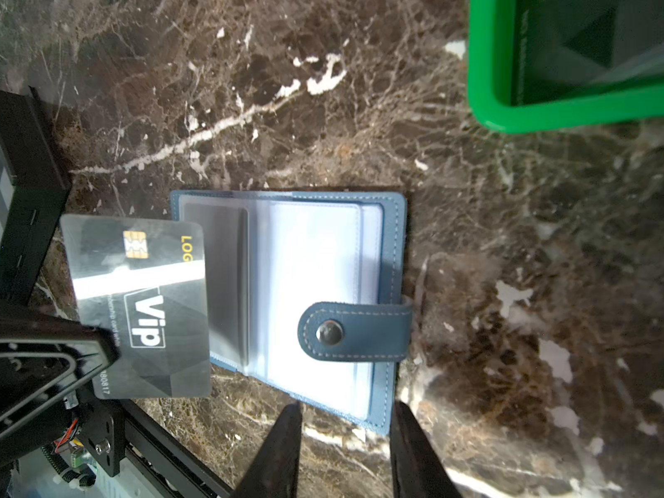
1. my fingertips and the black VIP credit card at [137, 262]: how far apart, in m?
approximately 0.104 metres
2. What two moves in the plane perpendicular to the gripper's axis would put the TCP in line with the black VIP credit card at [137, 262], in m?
left: 0.087 metres; up: 0.032 metres
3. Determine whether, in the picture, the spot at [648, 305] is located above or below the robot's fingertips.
above
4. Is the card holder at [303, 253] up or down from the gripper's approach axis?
up
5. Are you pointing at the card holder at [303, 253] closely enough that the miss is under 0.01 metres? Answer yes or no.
no
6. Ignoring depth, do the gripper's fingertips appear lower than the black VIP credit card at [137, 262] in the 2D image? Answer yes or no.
yes
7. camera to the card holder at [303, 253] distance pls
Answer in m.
approximately 0.135 metres
